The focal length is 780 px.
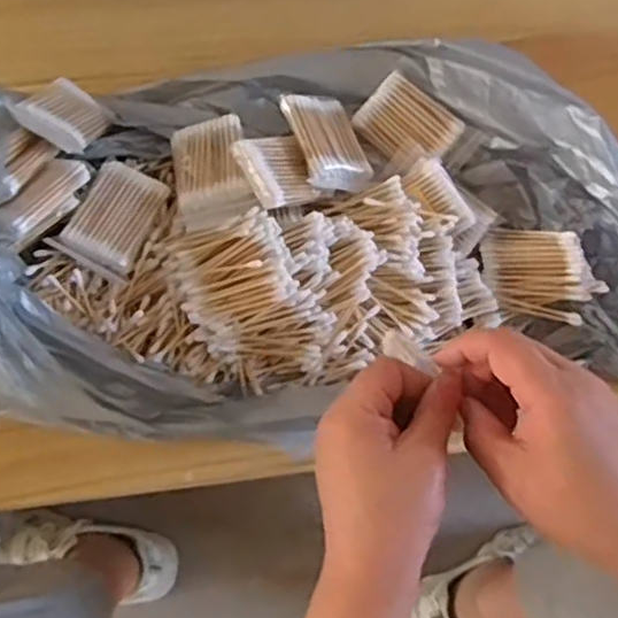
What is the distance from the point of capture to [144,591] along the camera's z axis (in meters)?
0.935

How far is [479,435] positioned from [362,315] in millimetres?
167

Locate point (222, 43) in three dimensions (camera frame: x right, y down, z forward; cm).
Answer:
(-8.2, -25.1, 71.0)

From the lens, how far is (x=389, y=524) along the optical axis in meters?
0.383

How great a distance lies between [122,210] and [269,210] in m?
0.115

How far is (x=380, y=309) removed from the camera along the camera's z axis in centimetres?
55.8

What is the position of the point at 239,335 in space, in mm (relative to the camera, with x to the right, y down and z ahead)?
(-49, 17, 544)

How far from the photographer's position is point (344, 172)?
57.3 cm

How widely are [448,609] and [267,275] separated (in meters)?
0.565

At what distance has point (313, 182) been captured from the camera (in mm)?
565

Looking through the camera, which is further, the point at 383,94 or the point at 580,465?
the point at 383,94

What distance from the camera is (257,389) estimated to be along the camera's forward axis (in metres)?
0.544

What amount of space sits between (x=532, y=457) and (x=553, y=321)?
21.3cm

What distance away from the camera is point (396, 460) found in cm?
39.2

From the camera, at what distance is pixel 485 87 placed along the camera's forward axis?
583 mm

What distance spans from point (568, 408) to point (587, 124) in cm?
26.9

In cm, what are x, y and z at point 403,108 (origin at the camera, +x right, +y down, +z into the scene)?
(7.3, -15.8, 59.8)

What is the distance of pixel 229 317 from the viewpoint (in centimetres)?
54.0

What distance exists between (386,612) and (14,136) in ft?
1.367
